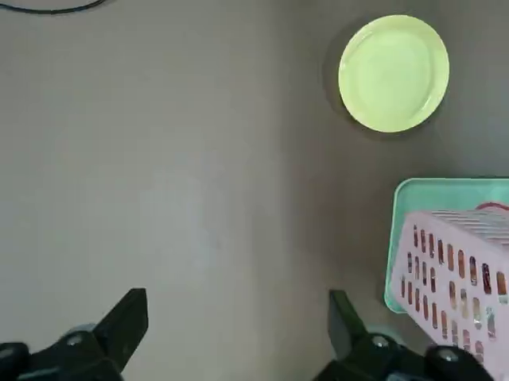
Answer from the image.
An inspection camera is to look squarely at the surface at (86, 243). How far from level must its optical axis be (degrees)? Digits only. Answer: 90
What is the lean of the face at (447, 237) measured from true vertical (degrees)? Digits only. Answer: 4
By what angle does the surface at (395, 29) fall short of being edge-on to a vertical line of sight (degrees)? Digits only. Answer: 65
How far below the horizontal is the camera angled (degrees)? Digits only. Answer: 80
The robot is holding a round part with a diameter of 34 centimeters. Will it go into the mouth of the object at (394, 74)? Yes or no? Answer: No
